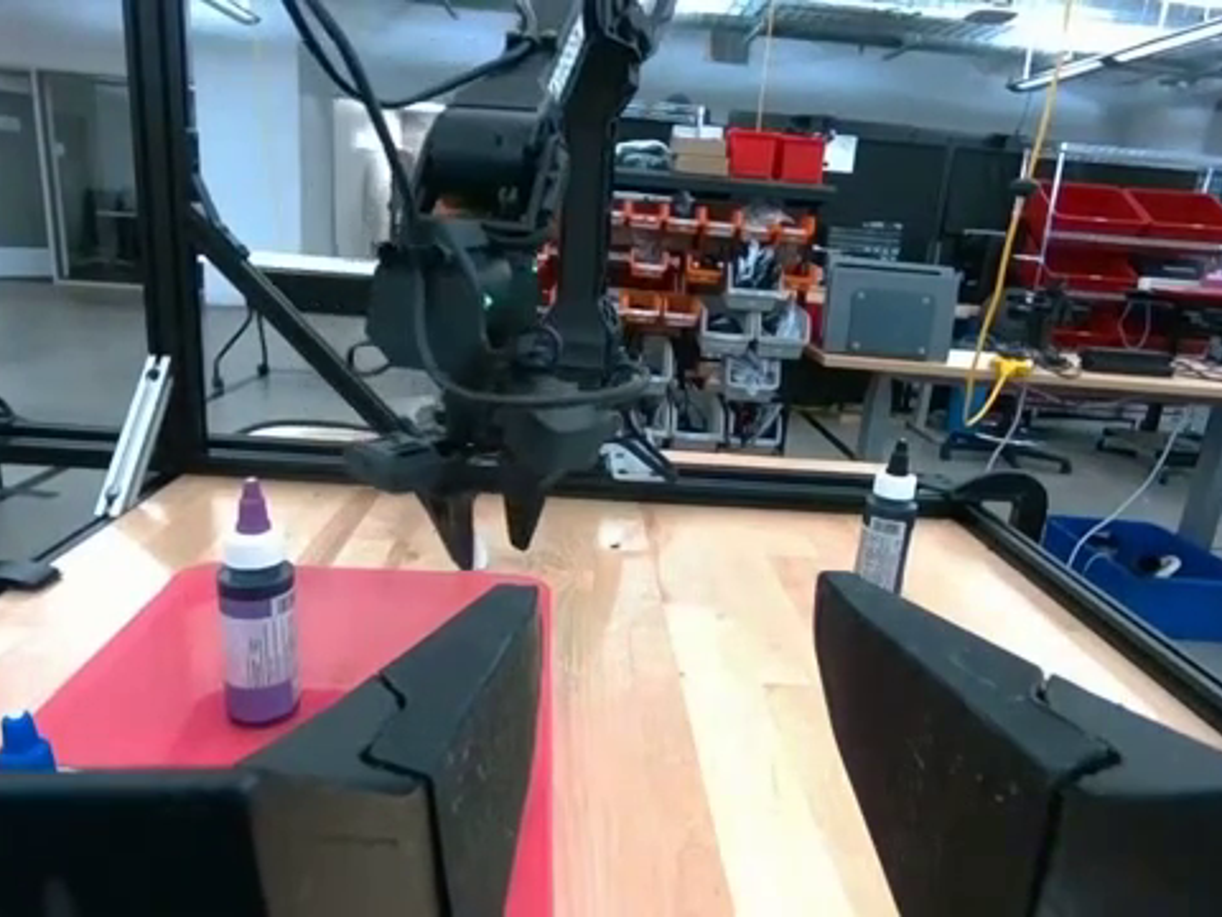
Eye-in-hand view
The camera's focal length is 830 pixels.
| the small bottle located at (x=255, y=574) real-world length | 12.1 cm |
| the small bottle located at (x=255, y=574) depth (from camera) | 37.9 cm |
